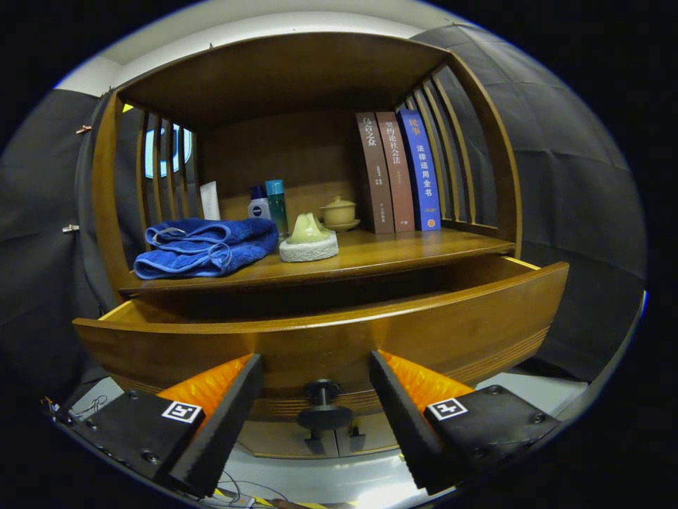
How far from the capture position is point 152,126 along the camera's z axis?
0.251m

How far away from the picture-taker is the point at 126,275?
8.30 inches

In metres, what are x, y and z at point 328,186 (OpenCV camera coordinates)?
(-0.021, -0.183, 0.524)

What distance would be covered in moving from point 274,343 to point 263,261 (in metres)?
0.170

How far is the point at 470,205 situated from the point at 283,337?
1.118 feet

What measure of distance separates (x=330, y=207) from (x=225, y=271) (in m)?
0.275

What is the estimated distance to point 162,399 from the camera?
0.172 ft

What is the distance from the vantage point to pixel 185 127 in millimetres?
369

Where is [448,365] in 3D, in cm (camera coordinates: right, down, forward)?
(8.8, 9.7, 14.5)

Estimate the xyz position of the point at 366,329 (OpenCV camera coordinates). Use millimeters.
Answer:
(17, 51, 131)

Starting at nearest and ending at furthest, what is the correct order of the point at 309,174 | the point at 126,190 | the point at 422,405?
the point at 422,405, the point at 309,174, the point at 126,190

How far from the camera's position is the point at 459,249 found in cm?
23.7

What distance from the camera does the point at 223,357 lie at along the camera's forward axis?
0.124 metres

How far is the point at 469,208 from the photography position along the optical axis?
12.63 inches

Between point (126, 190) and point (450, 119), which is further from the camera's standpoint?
point (126, 190)

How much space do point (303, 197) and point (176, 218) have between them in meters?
0.291

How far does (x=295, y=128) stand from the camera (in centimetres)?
47.9

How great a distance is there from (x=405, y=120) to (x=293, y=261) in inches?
13.30

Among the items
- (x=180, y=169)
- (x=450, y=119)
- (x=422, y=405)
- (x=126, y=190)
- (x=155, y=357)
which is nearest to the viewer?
(x=422, y=405)

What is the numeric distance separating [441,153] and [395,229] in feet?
0.625

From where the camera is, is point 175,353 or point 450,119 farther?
point 450,119

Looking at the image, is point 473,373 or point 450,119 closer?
point 473,373

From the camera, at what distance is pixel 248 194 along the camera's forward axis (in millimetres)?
512
